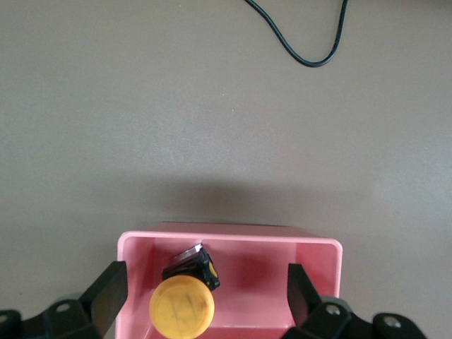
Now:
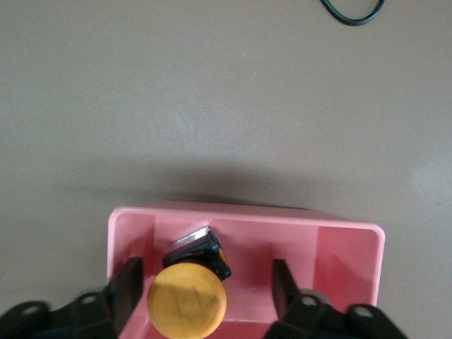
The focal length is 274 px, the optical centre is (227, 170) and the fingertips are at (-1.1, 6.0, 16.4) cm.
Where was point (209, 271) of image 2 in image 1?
[200, 282]
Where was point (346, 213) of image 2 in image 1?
[317, 227]
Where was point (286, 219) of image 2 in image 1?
[266, 238]
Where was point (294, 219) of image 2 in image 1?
[272, 237]
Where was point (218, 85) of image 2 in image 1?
[202, 121]
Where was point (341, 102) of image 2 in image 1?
[308, 130]
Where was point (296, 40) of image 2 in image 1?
[266, 81]
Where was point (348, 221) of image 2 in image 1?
[314, 237]
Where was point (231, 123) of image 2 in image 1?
[214, 153]
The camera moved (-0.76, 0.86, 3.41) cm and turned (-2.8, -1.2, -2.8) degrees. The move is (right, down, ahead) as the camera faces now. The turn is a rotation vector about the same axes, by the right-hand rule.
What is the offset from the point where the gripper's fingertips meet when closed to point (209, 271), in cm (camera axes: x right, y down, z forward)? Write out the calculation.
In image 1: (200, 282)
Lens distortion: small
Corrected for the turn = (200, 282) rotated by (2.8, 1.2, 2.8) degrees = (201, 265)
Parallax in x = 201 − 209 = -8 px, too small to triangulate
Depth by eye ≈ 13.6 cm
Right of the camera = (x − centre x) × depth / focal length = (209 − 227) × 13.6 / 274 = -0.9 cm
Down from the camera = (y − centre y) × depth / focal length = (271 − 170) × 13.6 / 274 = 5.0 cm
From the fingertips = (right, down, depth) − fingertips = (-0.9, 5.0, 13.6) − (-1.1, 6.0, 16.4) = (0.2, -1.0, -2.8) cm
Between the fingers? maybe
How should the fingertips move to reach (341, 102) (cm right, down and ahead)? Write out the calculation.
In image 1: (308, 130)
Lens distortion: small
Corrected for the turn = (308, 130) rotated by (2.8, 1.2, 2.8) degrees = (317, 120)
Parallax in x = 317 − 341 = -24 px
Pixels from centre = 317 − 227 = 90 px
Depth = (focal length × move right − pixels from centre × move ahead) / parallax = (274 × (-0.76) − 90 × 3.41) / (-24) = (-208.24 − 306.9) / (-24) = -515.14 / (-24) = 21.5 cm
Right of the camera = (x − centre x) × depth / focal length = (341 − 227) × 21.5 / 274 = 8.9 cm
Down from the camera = (y − centre y) × depth / focal length = (102 − 170) × 21.5 / 274 = -5.3 cm
From the fingertips = (right, down, depth) − fingertips = (8.9, -5.3, 21.5) − (-1.1, 6.0, 16.4) = (10.0, -11.3, 5.1) cm
Between the fingers? no
